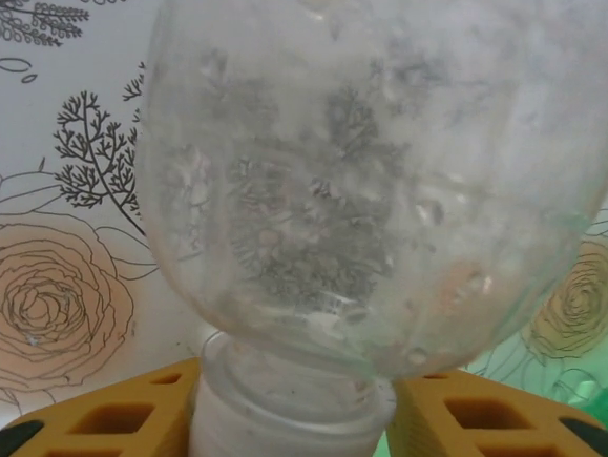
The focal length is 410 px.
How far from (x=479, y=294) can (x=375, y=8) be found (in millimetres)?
74

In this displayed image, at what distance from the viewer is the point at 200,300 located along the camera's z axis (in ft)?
0.303

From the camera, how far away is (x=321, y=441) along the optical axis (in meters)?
0.066

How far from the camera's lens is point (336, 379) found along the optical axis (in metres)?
0.072

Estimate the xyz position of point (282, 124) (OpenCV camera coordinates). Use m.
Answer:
(-0.005, -0.023, 0.092)

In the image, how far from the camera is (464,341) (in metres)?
0.111

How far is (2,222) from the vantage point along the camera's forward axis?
0.081 m

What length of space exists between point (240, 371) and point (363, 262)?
0.129 feet

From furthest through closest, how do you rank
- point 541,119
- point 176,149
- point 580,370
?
point 580,370 > point 541,119 > point 176,149

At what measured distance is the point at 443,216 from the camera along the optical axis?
0.338 feet

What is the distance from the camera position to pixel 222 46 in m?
0.085

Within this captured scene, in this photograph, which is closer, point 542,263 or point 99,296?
point 99,296

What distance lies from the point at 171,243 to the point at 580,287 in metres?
0.120

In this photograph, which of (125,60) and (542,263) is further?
(542,263)

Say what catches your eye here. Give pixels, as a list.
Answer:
- clear bottle [379, 169]

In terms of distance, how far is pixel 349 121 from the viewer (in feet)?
0.314

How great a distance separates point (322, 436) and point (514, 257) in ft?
0.244

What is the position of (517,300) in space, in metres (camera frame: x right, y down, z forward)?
(0.059, 0.020, 0.116)
